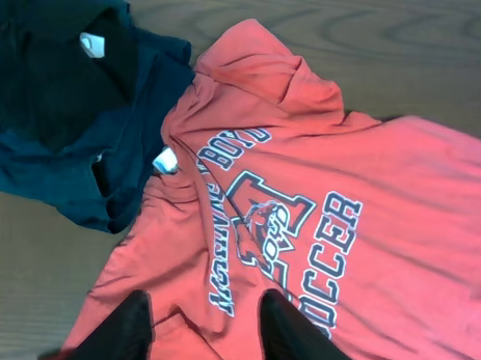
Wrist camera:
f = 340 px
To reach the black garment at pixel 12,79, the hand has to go left.
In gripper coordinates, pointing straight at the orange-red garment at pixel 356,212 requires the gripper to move down.
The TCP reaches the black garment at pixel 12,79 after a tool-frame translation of 18.3cm left, 2.4cm up and 26.0cm forward.
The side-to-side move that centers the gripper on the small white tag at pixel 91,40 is 12.3cm left.
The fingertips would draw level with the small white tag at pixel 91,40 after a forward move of 32.4cm.
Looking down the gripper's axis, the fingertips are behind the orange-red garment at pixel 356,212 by 31.7cm.
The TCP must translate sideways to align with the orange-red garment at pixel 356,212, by 20.1cm right.
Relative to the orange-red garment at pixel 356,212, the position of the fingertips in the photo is lower.
